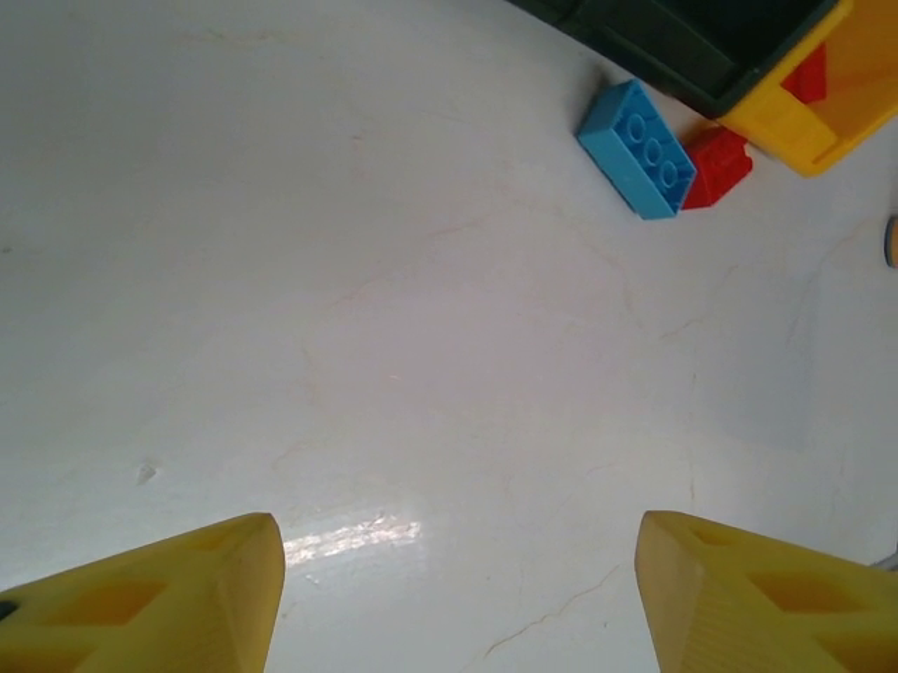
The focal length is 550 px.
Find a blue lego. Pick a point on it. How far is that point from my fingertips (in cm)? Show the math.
Where the fingertips would meet: pixel (459, 540), depth ~ 9.4 cm
Blue lego: pixel (625, 133), depth ~ 25.2 cm
Forward = object depth - fingertip depth = 25.2 - 9.4 = 15.8 cm
Right of the fingertips ~ 7.9 cm
Down from the fingertips ~ -12.7 cm
Distance = sqrt(forward**2 + right**2 + down**2) = sqrt(15.8**2 + 7.9**2 + (-12.7)**2) = 21.8 cm
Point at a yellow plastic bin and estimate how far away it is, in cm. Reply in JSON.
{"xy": [808, 136], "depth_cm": 32.0}
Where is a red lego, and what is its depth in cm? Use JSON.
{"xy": [719, 154], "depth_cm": 29.6}
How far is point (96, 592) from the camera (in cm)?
7.0
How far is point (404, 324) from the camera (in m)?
0.216
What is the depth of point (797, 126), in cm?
30.9
